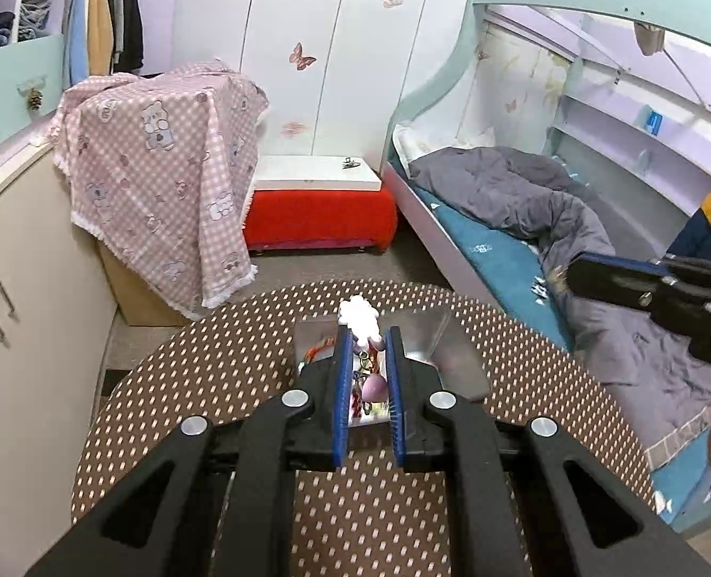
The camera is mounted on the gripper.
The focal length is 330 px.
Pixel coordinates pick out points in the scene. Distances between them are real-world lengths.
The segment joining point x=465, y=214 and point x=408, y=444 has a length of 125.2cm.
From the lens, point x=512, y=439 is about 6.9cm away.
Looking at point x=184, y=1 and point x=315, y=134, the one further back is point x=315, y=134.
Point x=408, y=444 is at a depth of 7.0cm.
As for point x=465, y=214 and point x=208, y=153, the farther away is point x=465, y=214.
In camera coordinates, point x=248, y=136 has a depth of 113.5cm.
